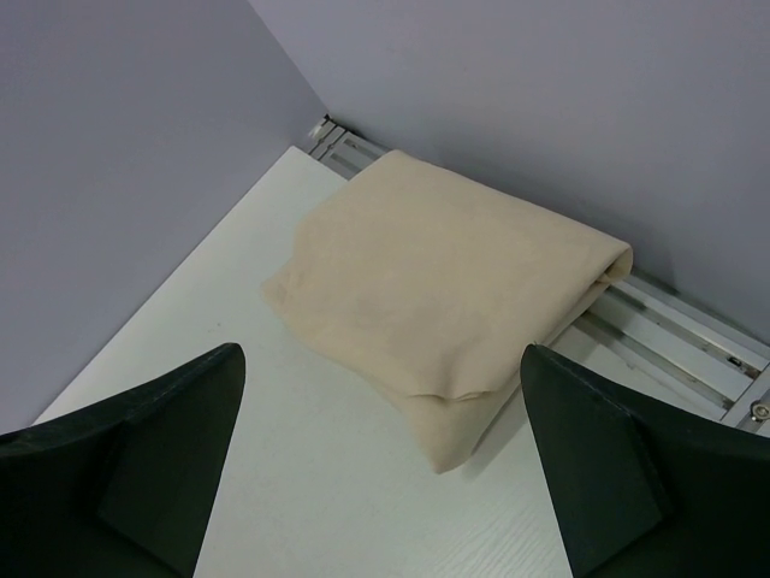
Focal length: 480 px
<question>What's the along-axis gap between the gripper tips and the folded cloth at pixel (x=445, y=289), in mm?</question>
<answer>Around 174 mm forward.</answer>
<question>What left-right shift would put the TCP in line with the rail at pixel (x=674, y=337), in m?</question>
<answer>0.230 m right to line up with the rail at pixel (x=674, y=337).</answer>
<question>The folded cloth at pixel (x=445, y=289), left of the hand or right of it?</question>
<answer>Going by the photo, right.</answer>
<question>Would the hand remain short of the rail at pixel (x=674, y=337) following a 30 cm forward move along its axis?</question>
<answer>Nope.</answer>
